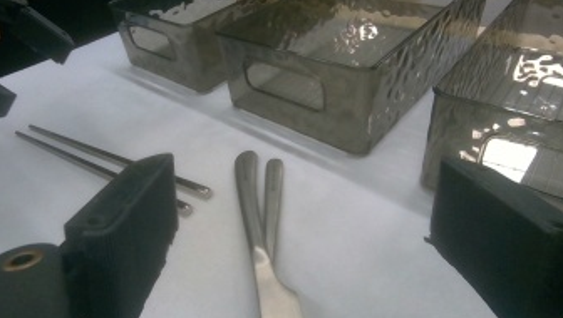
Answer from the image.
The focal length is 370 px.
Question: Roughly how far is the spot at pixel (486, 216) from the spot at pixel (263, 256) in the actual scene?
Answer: 150 mm

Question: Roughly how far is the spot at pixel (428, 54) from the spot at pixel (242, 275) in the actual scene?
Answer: 236 mm

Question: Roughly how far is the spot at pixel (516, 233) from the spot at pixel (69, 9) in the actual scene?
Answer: 671 mm

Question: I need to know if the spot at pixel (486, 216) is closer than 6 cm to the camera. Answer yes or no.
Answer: no

